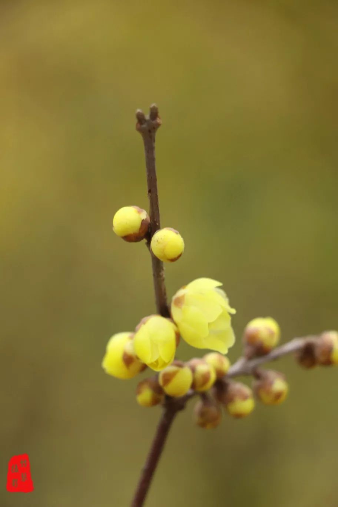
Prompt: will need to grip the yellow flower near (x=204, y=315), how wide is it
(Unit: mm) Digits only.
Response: 13

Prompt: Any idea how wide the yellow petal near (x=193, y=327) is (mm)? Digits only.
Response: 7

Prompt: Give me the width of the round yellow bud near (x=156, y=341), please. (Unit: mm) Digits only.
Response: 10

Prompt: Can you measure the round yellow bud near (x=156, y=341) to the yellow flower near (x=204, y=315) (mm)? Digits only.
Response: 13

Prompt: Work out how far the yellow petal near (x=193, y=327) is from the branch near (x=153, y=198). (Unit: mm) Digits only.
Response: 34

